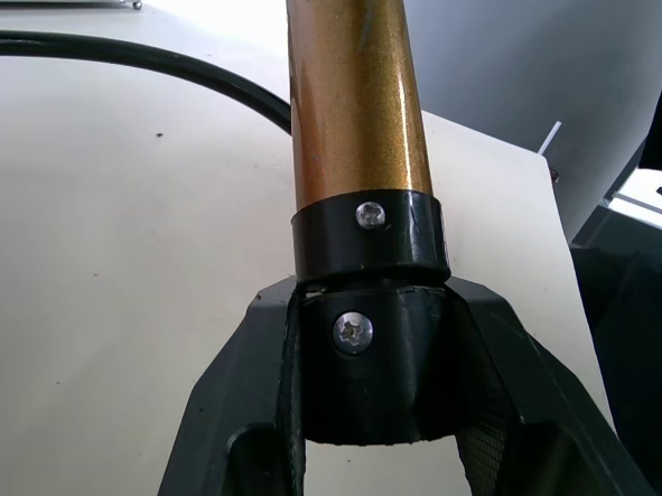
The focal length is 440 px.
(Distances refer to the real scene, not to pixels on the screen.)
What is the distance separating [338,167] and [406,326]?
3.3cm

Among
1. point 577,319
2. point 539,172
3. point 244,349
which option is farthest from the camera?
point 539,172

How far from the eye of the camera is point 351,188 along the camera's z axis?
8.4 cm

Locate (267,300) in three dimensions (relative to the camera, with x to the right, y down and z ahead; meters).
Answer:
(-0.012, 0.010, 0.082)

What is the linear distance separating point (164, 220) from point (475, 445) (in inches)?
7.61

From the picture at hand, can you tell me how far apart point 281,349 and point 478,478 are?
0.04 meters

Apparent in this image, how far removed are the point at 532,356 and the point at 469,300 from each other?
0.048 ft

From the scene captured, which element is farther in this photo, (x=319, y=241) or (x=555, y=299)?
(x=555, y=299)

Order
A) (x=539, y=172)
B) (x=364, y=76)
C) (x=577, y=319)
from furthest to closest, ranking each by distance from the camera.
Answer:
(x=539, y=172)
(x=577, y=319)
(x=364, y=76)

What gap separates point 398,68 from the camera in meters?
0.09

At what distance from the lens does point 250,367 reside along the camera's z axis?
6.5 centimetres

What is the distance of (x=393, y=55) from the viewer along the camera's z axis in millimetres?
94

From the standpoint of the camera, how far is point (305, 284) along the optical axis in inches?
3.37

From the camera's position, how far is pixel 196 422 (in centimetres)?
6.1

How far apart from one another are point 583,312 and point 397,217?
23.9 cm

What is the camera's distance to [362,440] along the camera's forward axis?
0.07 m

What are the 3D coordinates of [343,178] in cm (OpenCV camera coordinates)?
(0.2, -1.3, 8.5)

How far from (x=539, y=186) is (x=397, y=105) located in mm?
425

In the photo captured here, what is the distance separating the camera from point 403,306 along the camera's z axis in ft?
0.25

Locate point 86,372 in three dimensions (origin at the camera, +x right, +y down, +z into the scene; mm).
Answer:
(-83, 42, 147)

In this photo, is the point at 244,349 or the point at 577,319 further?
the point at 577,319

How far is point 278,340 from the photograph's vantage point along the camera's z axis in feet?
0.23
